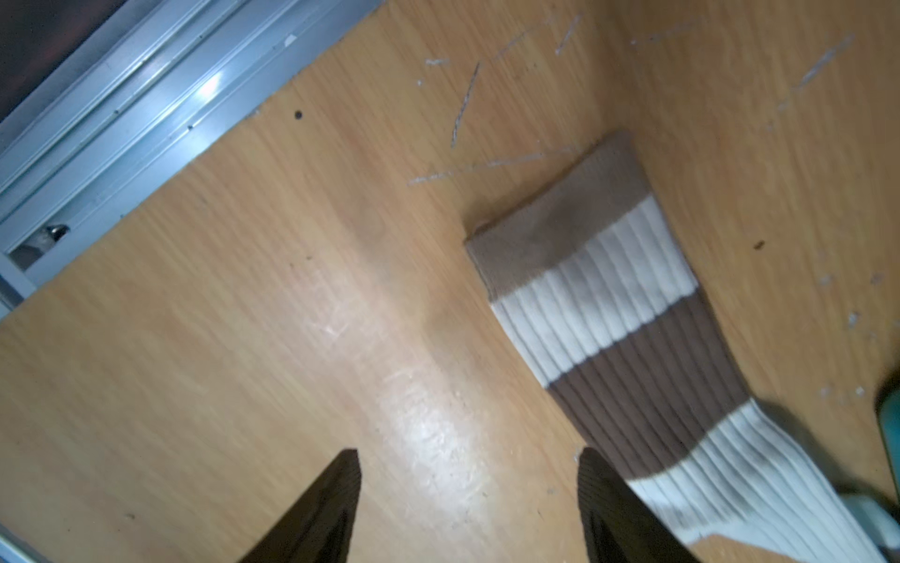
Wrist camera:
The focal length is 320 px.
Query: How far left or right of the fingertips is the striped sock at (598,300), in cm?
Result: 6.0 right
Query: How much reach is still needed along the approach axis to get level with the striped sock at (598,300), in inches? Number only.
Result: 2.1
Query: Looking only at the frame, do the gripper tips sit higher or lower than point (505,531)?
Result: higher
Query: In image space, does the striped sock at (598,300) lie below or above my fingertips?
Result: above
